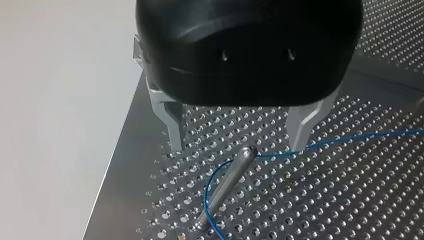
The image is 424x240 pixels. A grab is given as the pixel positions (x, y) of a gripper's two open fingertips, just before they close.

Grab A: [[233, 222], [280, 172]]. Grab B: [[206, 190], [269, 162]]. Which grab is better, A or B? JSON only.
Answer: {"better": "B", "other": "slips"}

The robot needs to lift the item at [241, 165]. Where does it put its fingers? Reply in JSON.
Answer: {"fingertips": [[208, 188], [261, 157]]}

